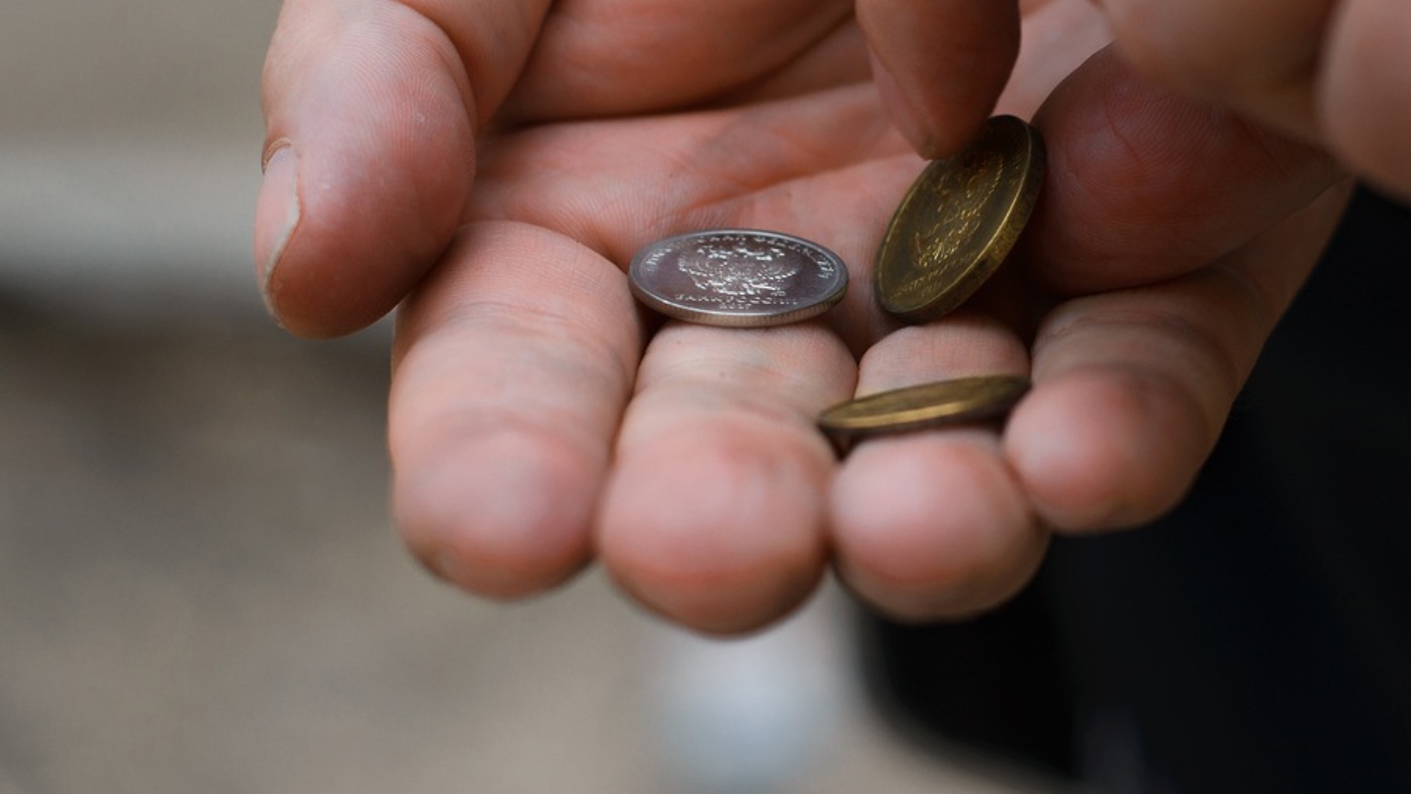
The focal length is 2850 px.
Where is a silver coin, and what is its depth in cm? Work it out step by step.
Pixel: (735, 277)
Edges: (625, 274), (844, 277)
Span in pixels = √((844 − 625)² + (277 − 274)²) = 219 px
Real span ≈ 2.5 cm
Distance from the camera = focal length × real span / span in pixels = 2850 × 2.5 / 219 = 32.5 cm
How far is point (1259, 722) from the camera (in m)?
0.400
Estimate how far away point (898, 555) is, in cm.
27.1
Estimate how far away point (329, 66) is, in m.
0.305
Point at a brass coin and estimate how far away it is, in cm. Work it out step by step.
Pixel: (926, 406)
Edges: (819, 422), (1026, 390)
Span in pixels = √((1026 − 819)² + (422 − 390)²) = 209 px
Real span ≈ 2.2 cm
Distance from the camera = focal length × real span / span in pixels = 2850 × 2.2 / 209 = 30.0 cm
